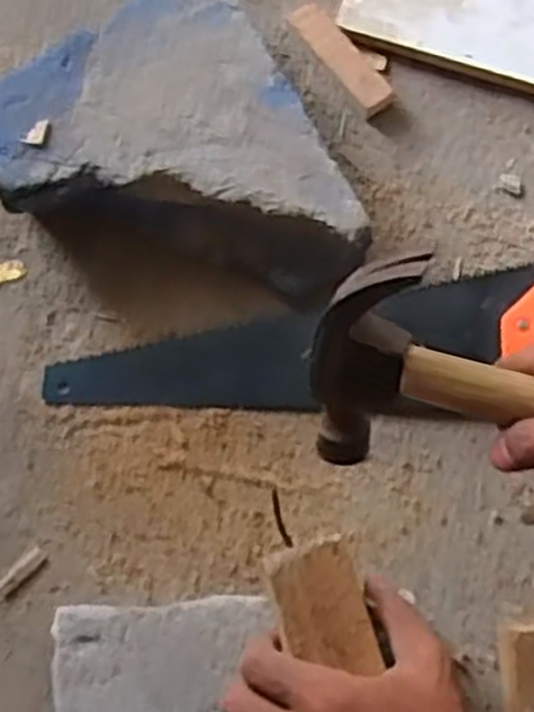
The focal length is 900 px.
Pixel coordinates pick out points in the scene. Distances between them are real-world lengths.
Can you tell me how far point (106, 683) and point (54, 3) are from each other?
49.0cm

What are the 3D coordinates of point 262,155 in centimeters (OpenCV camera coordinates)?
(-0.3, -13.1, 58.1)

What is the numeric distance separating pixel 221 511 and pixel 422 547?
0.131 meters

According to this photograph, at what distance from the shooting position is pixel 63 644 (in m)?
0.526

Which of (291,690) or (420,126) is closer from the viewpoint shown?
(291,690)

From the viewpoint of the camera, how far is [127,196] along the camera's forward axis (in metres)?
0.590

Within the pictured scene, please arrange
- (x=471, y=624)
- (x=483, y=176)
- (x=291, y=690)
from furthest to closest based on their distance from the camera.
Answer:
(x=483, y=176) > (x=471, y=624) > (x=291, y=690)

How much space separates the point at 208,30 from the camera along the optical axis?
600 mm

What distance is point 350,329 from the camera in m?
0.441

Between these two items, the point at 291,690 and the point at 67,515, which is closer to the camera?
the point at 291,690

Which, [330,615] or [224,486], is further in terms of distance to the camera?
[224,486]

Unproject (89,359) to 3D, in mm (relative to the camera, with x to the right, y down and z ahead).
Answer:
(-119, 0, 630)

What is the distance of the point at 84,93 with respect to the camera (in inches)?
23.33

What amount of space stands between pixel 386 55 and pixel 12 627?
46.8 cm

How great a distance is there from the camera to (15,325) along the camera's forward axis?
2.105 feet

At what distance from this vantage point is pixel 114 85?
1.949 feet

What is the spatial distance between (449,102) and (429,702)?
0.420m

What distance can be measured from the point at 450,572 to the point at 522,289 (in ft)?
0.640

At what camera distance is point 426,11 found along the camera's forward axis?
66.0 cm

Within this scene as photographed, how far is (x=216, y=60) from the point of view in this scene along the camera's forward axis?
0.593m

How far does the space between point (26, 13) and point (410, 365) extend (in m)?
0.449

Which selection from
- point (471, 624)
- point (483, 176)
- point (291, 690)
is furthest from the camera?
point (483, 176)

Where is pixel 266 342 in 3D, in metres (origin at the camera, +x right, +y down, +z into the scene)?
(0.000, -0.011, 0.623)
